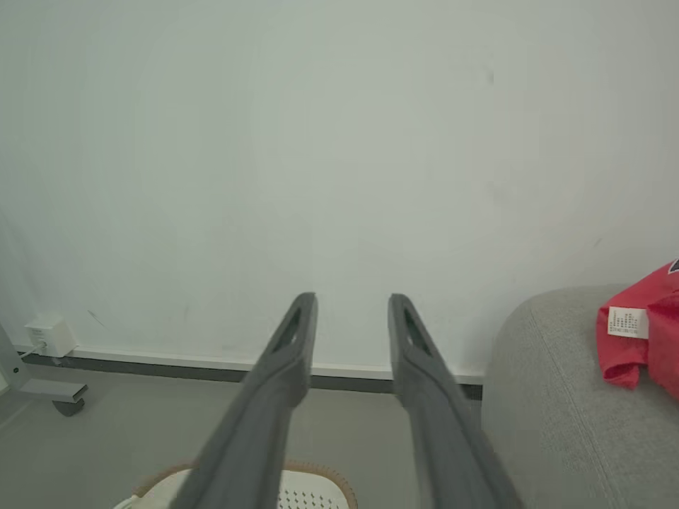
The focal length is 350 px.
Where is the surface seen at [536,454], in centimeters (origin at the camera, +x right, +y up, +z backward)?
(17.7, -18.1, -29.0)

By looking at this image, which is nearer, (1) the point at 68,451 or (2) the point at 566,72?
(2) the point at 566,72

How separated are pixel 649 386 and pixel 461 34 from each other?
46.0cm

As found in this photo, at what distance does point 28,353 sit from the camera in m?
0.931

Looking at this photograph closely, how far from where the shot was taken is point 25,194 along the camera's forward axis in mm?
747

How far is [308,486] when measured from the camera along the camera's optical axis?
0.455m

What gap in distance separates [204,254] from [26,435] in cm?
57.9

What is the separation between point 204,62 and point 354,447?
69.8 centimetres

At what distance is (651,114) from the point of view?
44.8 cm

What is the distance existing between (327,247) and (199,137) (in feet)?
0.926

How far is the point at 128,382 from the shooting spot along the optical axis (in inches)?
34.07

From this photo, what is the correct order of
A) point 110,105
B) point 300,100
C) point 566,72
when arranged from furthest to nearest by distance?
point 110,105
point 300,100
point 566,72

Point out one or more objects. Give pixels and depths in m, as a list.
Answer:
- seat (563, 424): 0.281 m

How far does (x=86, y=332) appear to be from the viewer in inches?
34.68

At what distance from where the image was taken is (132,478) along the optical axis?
0.614m

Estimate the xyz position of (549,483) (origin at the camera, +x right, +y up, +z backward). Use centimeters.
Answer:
(17.3, -18.9, -26.1)

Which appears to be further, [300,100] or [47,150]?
[47,150]

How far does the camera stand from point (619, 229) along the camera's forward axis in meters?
0.512
